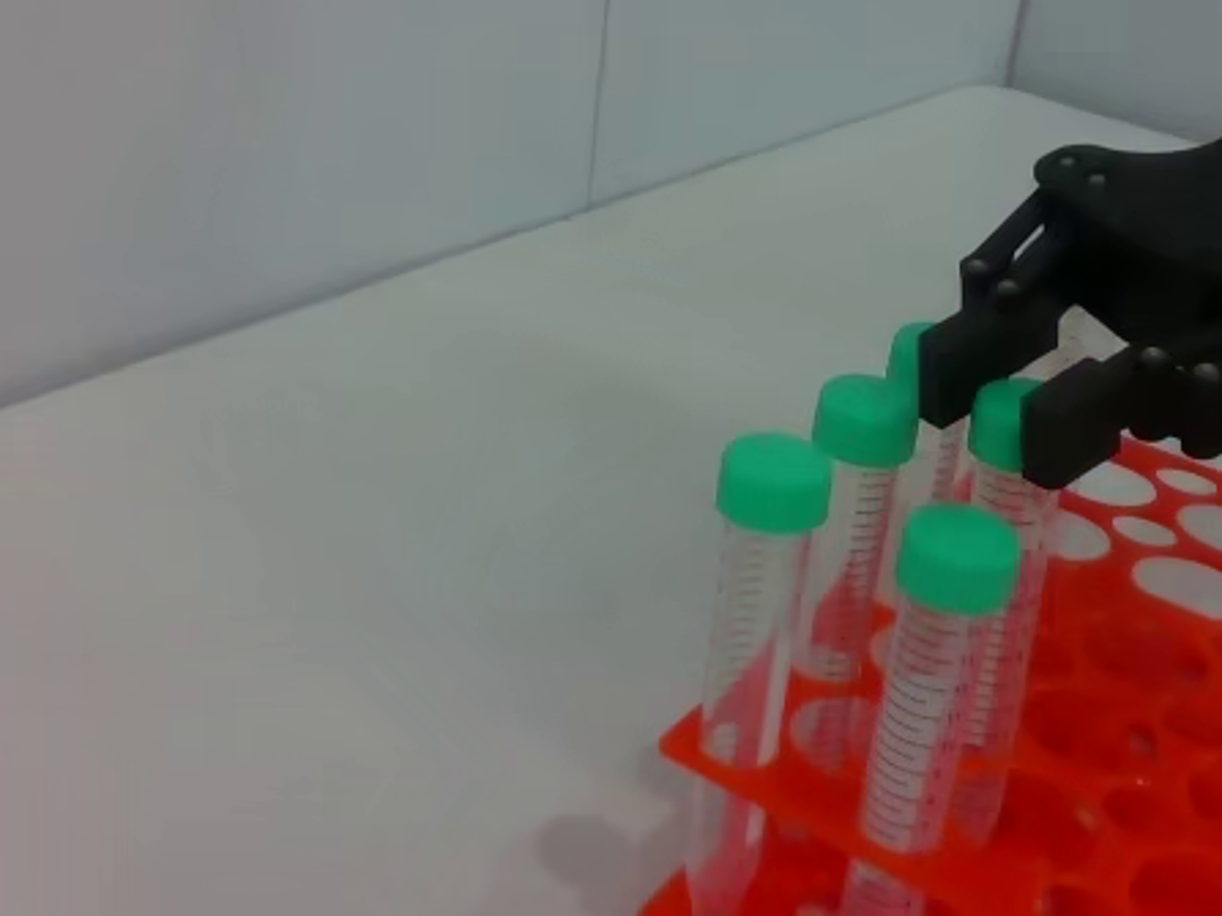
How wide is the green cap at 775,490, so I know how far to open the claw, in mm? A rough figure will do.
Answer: About 20 mm
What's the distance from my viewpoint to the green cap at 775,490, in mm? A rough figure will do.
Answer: About 303 mm
